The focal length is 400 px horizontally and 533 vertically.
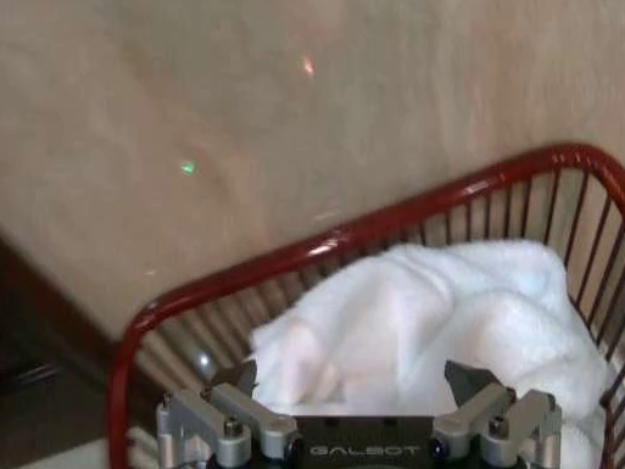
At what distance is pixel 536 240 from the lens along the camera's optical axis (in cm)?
36.7

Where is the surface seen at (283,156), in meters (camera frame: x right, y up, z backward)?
(-0.024, 0.047, -0.320)

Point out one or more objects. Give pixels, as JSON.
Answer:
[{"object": "towel", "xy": [451, 307]}]

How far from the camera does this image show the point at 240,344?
43.2 centimetres

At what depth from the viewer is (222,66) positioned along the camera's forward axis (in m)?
0.272

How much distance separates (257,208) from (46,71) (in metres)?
0.163

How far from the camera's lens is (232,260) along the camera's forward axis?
1.263 ft

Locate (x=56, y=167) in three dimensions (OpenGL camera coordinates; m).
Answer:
(-0.193, 0.038, -0.308)

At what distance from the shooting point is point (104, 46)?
0.846ft

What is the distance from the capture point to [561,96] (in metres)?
0.304

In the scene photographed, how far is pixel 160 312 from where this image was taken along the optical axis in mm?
372

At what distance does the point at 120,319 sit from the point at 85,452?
0.488 meters

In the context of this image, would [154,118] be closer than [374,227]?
Yes

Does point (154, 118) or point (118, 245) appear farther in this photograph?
point (118, 245)

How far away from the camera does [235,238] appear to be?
36.8 cm

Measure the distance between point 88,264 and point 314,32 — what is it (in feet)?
0.848

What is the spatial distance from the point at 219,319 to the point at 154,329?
0.064 meters
